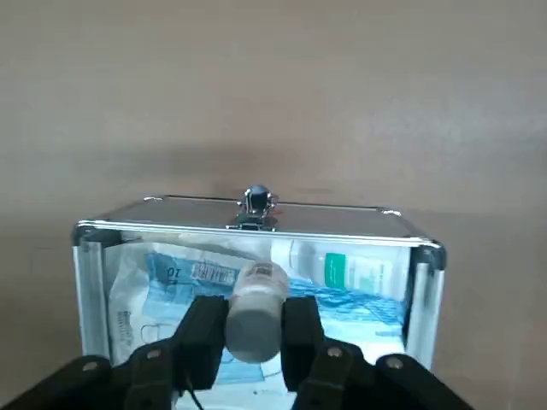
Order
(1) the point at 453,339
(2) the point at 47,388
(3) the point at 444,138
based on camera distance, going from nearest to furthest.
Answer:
(2) the point at 47,388, (3) the point at 444,138, (1) the point at 453,339

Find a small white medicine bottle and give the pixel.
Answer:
[255,299]

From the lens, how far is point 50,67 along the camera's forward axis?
0.329 metres

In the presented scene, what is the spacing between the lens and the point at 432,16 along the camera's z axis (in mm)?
289

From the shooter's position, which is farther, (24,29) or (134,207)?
(24,29)

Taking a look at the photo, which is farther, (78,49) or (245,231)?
(78,49)

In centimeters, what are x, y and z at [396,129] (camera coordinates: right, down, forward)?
(11.3, -7.4, 30.9)

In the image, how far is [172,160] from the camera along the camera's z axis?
335 mm

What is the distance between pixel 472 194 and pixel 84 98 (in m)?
0.395

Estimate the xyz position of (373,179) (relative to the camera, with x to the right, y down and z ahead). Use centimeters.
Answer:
(9.5, -2.8, 32.0)

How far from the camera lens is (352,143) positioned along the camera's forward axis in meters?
0.315

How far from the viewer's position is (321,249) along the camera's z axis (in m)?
0.231

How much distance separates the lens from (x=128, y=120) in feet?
1.089

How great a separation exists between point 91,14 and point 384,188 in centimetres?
32.9

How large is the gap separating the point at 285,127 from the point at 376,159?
0.093 m

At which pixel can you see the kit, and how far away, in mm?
(256, 223), 225 mm

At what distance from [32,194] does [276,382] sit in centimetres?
32.3

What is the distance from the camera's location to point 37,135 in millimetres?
344

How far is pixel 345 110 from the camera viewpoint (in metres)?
0.310
